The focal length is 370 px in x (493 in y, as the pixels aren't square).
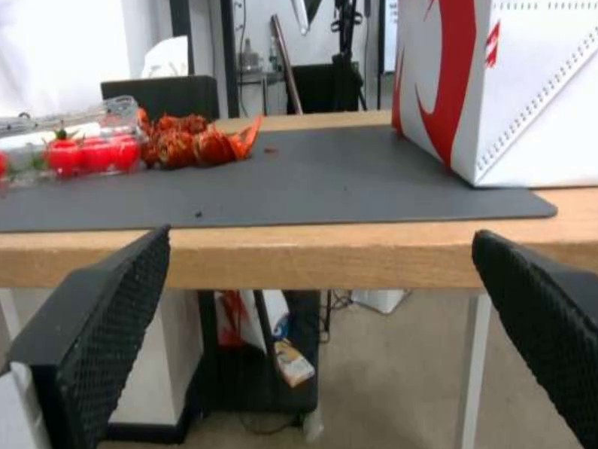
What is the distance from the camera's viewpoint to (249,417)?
3.981 feet

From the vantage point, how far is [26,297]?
1.05 m

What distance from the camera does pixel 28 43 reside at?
34.31 inches

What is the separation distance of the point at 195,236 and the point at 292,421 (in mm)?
1081

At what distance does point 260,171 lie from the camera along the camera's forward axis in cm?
36.7

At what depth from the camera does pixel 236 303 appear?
1314 mm

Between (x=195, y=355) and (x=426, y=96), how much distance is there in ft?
3.77

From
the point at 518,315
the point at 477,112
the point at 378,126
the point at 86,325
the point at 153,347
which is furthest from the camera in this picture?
the point at 153,347

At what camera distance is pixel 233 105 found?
4.983ft

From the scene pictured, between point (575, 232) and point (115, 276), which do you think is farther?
point (575, 232)

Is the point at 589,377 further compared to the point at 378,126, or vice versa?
the point at 378,126

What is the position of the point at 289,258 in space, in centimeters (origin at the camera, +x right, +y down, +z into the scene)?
(-0.5, 1.4, 21.0)

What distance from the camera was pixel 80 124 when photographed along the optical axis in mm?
515

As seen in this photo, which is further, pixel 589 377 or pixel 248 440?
pixel 248 440

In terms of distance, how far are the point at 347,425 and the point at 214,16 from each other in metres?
1.15

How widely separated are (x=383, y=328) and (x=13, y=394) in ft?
5.36

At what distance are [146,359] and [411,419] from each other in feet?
2.81

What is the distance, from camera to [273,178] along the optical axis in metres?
0.34

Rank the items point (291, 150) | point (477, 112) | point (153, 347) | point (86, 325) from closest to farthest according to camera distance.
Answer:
point (86, 325) < point (477, 112) < point (291, 150) < point (153, 347)

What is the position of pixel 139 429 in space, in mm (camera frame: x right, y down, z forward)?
(-508, 488, 1142)

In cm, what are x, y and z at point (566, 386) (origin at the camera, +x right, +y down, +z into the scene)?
(6.1, 2.7, 8.4)

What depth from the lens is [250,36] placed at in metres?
2.71

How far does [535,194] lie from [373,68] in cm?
247.9
